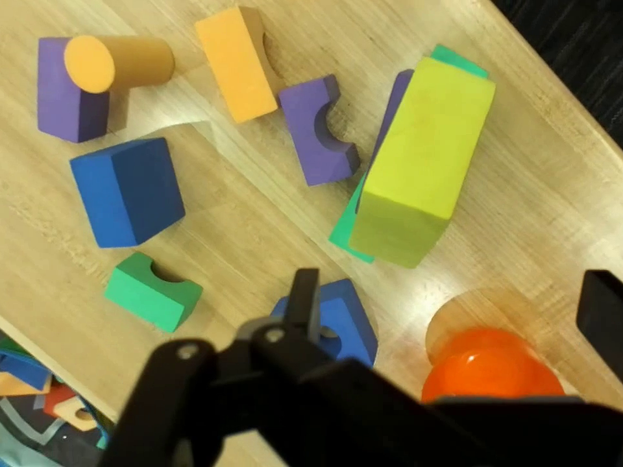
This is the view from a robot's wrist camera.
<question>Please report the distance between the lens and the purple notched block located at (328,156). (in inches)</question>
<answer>14.2 in</answer>
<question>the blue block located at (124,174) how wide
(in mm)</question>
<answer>79 mm</answer>
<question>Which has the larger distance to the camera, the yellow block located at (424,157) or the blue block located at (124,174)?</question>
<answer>the blue block</answer>
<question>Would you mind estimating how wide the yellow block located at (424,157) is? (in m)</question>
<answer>0.037 m</answer>
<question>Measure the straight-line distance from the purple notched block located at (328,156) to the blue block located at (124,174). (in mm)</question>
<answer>157 mm</answer>
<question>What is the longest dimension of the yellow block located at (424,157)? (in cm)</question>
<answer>9.7 cm</answer>
